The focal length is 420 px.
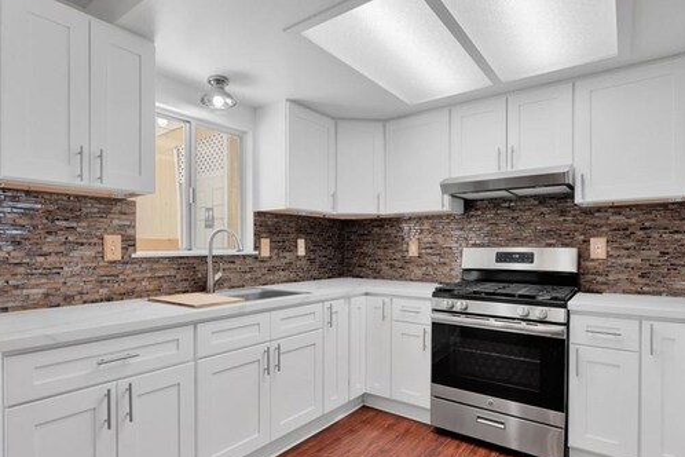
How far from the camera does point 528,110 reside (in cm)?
272

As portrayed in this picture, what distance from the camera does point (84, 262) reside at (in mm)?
2027

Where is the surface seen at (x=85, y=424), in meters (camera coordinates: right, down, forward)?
(-0.94, 0.72, 1.46)

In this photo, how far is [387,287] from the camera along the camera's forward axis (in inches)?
121

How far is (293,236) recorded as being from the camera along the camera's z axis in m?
3.36

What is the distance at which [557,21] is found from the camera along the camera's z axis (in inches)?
76.7

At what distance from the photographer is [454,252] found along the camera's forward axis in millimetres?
3257

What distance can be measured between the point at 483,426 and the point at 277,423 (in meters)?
1.23

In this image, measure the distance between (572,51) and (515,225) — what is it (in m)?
1.17

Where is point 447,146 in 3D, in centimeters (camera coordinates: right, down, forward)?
(75, -58, 305)

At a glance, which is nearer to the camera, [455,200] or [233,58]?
[233,58]

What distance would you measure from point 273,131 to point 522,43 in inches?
63.9

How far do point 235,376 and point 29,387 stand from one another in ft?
2.97

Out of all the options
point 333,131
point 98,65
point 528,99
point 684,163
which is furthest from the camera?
point 333,131

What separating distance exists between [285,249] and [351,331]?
2.76 feet

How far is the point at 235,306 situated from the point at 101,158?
0.91 meters

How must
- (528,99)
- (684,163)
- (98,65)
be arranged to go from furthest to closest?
1. (528,99)
2. (684,163)
3. (98,65)

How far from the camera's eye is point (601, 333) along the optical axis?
7.15 ft

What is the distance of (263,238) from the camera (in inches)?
122

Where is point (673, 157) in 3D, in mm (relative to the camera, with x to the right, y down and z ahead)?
(1743, -368, 2283)

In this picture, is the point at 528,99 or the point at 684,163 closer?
the point at 684,163

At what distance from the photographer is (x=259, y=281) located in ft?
9.90

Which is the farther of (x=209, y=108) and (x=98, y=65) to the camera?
(x=209, y=108)
